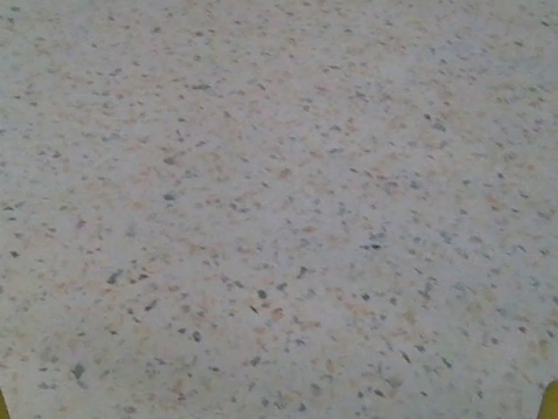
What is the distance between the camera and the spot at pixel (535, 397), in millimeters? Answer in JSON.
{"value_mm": 155}
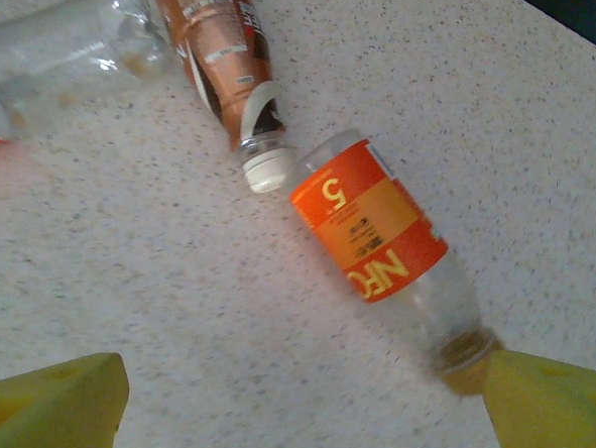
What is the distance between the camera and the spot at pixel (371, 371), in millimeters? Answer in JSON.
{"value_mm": 242}
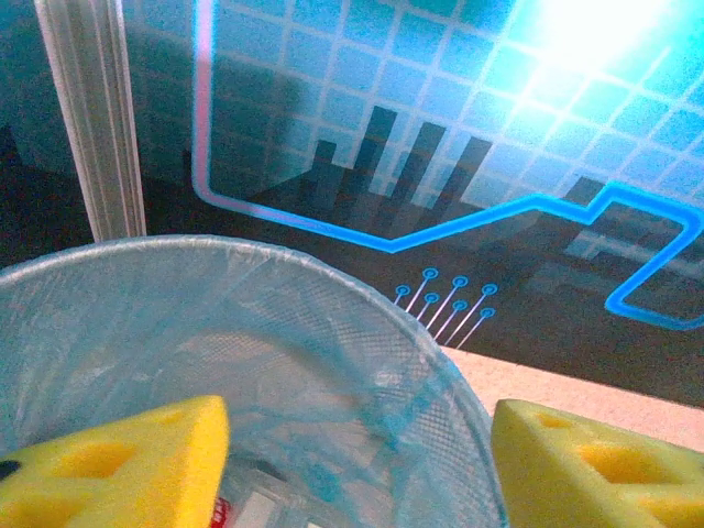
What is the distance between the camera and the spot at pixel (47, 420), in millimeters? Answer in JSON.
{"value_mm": 220}
